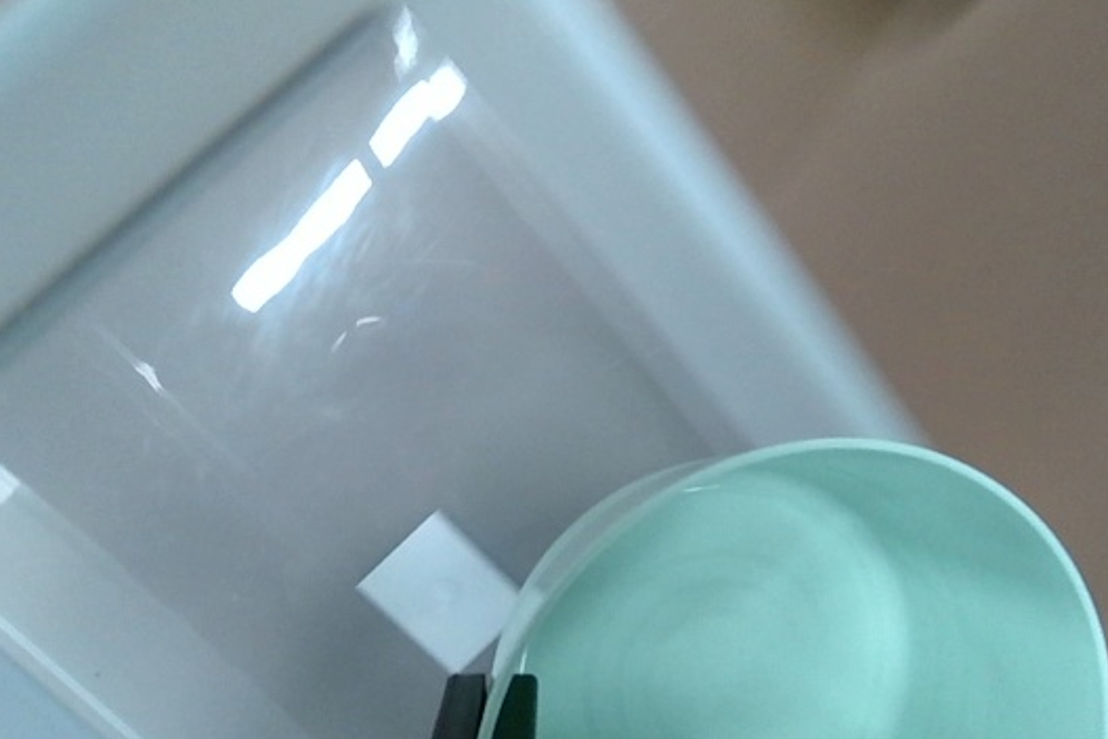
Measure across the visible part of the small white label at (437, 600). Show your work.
True span ≈ 3.6 cm
Edge pixels: (405, 633), (481, 557)
Apparent span = √((481 − 405)² + (633 − 557)²) = 107 px
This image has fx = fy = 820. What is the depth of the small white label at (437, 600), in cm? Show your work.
Distance = focal length × true span / apparent span = 820 × 3.6 / 107 = 27.6 cm
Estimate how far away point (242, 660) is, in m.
0.27
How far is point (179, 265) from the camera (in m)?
0.24
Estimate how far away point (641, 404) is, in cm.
26.8
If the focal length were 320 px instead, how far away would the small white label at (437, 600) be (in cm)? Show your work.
Distance = focal length × true span / apparent span = 320 × 3.6 / 107 = 10.8 cm
